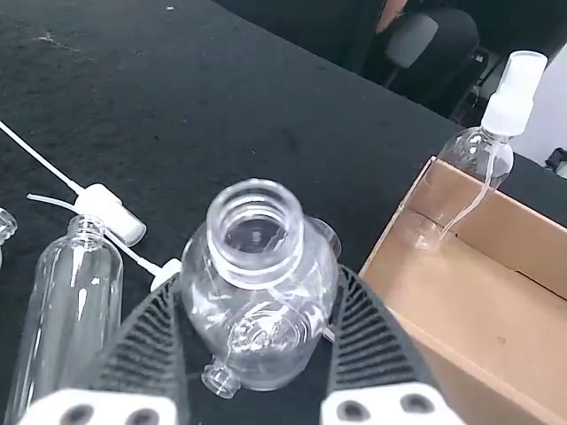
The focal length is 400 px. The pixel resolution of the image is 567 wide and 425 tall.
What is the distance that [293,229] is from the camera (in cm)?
10.5

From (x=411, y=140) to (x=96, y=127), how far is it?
0.268 m

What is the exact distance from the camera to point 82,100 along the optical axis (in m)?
0.317

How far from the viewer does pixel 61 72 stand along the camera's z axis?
0.331m

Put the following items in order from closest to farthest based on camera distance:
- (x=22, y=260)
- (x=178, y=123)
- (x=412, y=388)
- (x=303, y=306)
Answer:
1. (x=412, y=388)
2. (x=303, y=306)
3. (x=22, y=260)
4. (x=178, y=123)

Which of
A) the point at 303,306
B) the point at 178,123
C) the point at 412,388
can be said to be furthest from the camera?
the point at 178,123

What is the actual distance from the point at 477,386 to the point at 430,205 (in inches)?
5.19

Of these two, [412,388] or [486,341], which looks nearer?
[412,388]

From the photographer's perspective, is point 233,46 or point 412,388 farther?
point 233,46

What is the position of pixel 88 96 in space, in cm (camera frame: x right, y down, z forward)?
(-15.1, -9.0, 32.1)

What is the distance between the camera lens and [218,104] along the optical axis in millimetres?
348

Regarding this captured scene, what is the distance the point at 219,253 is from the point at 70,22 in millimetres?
377

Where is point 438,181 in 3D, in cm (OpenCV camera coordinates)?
(10.7, -1.8, 27.1)

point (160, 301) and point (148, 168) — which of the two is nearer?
point (160, 301)

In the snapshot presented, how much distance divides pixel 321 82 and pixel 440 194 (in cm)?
18.1

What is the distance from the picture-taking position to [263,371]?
127 millimetres

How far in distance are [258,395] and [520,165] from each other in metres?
0.322

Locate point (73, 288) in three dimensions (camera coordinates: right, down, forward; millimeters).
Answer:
(-100, 39, 198)

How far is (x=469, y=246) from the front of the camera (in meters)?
0.304

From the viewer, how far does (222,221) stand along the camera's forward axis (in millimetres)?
106

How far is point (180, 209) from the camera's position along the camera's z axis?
27.2 centimetres

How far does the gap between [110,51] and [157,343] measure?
33.6 centimetres

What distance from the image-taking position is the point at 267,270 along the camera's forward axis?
10.3cm
